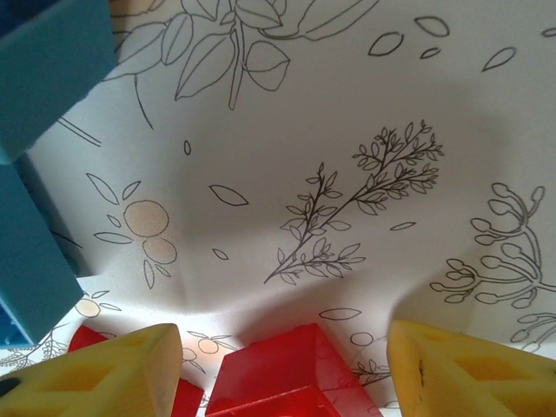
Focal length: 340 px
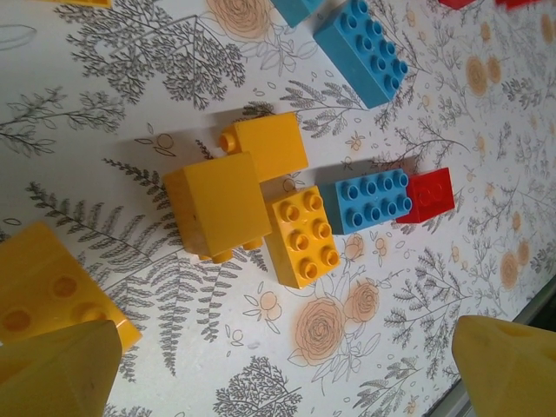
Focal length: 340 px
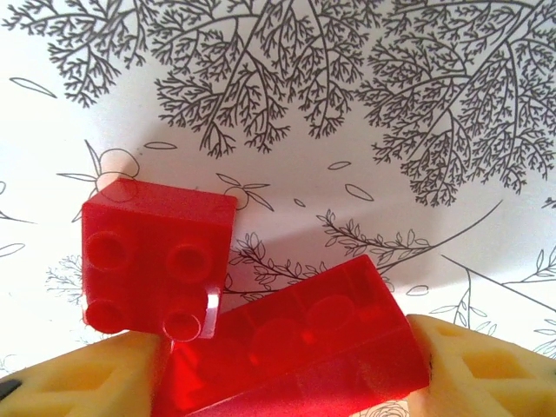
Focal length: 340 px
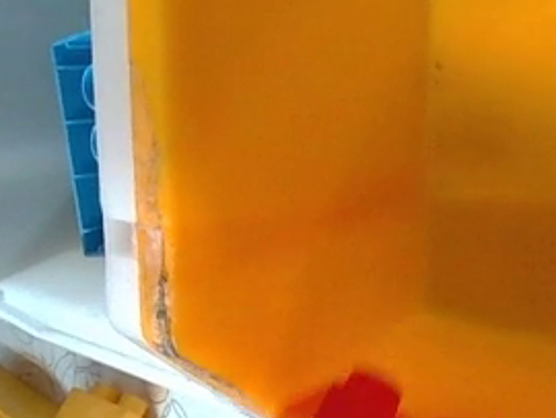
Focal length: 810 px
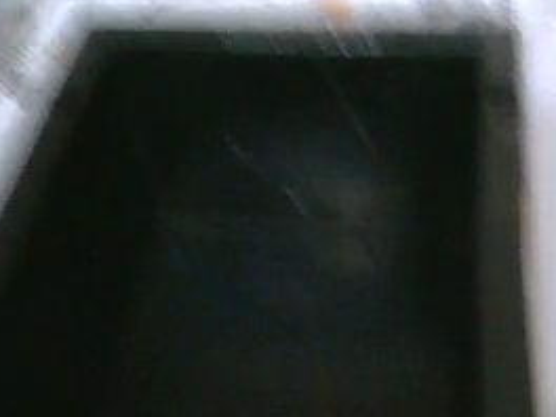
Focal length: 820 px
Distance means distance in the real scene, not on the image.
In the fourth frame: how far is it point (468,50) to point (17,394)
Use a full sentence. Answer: Measured point to point, point (468,50) and point (17,394) are 23.0 centimeters apart.
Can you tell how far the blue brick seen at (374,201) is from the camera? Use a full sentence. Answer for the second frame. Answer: The depth of the blue brick seen at (374,201) is 21.2 centimeters.
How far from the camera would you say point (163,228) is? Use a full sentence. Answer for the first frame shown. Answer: Point (163,228) has a depth from the camera of 9.0 centimeters.
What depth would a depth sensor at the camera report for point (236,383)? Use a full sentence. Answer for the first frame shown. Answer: Looking through the camera, point (236,383) is about 8.9 centimeters away.
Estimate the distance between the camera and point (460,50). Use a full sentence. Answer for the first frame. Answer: Point (460,50) appears at a camera distance of 6.4 centimeters.
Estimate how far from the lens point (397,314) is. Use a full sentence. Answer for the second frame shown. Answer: Along the camera's viewing axis, point (397,314) is 25.0 centimeters out.
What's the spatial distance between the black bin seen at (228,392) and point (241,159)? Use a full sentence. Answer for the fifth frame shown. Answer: The straight-line distance between the black bin seen at (228,392) and point (241,159) is 7.8 centimeters.
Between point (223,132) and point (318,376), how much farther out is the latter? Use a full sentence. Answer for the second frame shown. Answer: The extra depth of point (318,376) over point (223,132) is 3.5 centimeters.
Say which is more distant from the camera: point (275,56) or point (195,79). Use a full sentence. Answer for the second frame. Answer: Of the pair point (275,56) and point (195,79), the one farther out is point (275,56).
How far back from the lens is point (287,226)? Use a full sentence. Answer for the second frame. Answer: The distance between the lens and point (287,226) is 17.5 centimeters.
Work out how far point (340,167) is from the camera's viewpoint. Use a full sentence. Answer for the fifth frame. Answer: The range from the camera to point (340,167) is 26.7 centimeters.
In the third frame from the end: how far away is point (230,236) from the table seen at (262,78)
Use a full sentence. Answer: distance from the table seen at (262,78) to point (230,236) is roughly 3.8 centimeters
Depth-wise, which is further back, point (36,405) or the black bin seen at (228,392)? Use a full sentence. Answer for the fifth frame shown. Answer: Between the black bin seen at (228,392) and point (36,405), the one that lies farther from the camera is the black bin seen at (228,392).
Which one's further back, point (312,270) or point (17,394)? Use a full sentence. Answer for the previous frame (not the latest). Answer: Comparing how far point (312,270) and point (17,394) are from the camera, the farther is point (17,394).
